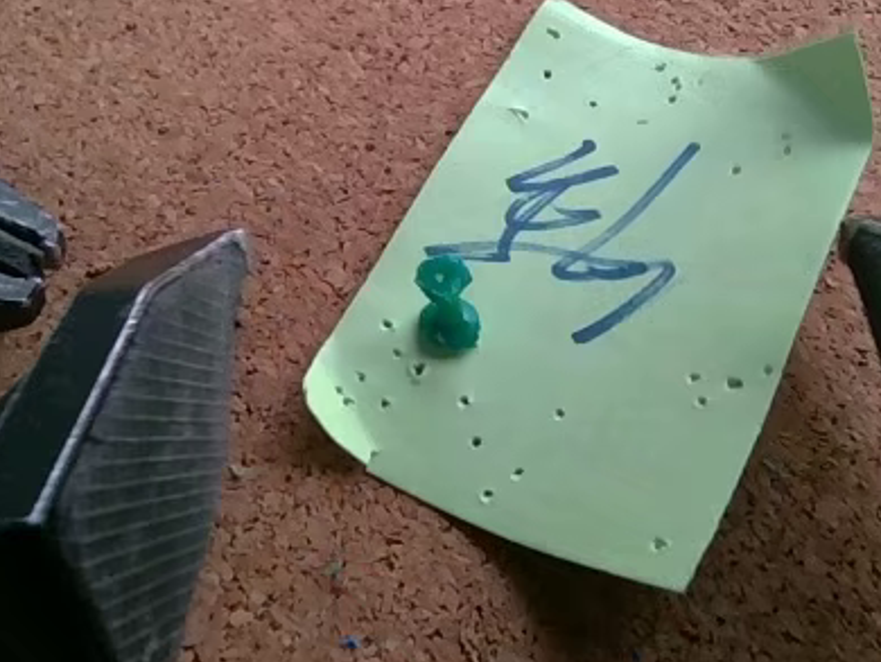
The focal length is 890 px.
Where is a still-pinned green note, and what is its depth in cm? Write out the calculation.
Position in the image: (642, 197)
Edges: (429, 178), (794, 337)
Size in pixels = sqrt((794 - 429)^2 + (337 - 178)^2) = 398 px
True size: about 5.0 cm
Depth = focal length * true size / size in pixels = 890 * 5.0 / 398 = 11.2 cm
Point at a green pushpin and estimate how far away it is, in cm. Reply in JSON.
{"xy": [446, 321], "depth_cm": 10.7}
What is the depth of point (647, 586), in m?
0.092
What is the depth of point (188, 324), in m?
0.082
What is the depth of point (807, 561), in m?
0.093
